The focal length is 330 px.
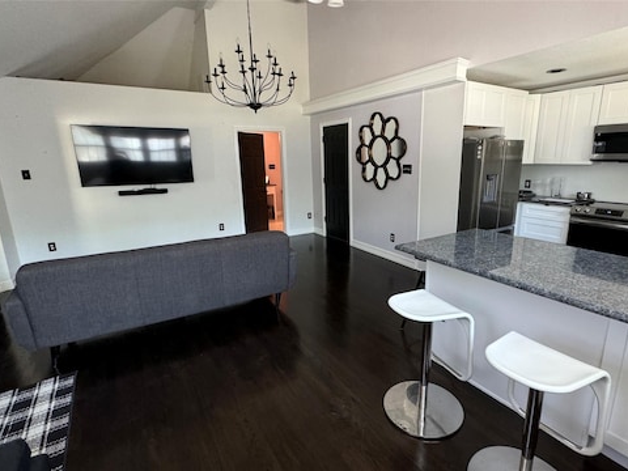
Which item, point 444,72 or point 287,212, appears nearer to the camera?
point 444,72

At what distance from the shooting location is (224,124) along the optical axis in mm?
5459

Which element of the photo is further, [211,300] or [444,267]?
[211,300]

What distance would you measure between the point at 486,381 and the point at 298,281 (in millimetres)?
2417

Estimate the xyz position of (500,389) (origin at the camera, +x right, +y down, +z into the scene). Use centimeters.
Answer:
(115, 95, 197)

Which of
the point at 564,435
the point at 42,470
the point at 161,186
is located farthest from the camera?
the point at 161,186

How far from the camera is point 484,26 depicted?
9.73ft

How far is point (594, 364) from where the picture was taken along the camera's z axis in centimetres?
150

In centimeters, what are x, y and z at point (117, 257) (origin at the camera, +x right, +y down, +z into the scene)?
(-143, 16, 257)

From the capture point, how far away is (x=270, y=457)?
1.74 metres

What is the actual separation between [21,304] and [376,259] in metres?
3.74

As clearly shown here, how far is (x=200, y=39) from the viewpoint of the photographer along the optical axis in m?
5.40

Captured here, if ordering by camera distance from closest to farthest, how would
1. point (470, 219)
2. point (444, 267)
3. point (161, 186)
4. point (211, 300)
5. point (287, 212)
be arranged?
point (444, 267), point (211, 300), point (470, 219), point (161, 186), point (287, 212)

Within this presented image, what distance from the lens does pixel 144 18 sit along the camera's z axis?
4.64 meters

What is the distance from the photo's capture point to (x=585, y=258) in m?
1.80

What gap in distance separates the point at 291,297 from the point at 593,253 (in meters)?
2.66

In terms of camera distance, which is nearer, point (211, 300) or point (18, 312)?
point (18, 312)

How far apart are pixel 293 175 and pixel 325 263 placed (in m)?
2.18

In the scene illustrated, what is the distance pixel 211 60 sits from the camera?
521 cm

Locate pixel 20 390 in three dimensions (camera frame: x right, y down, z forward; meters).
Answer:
(-1.94, 1.03, 2.39)

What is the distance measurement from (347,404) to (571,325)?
1.33 m

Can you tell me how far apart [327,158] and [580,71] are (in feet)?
12.0

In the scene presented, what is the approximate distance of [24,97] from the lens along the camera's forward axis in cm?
435
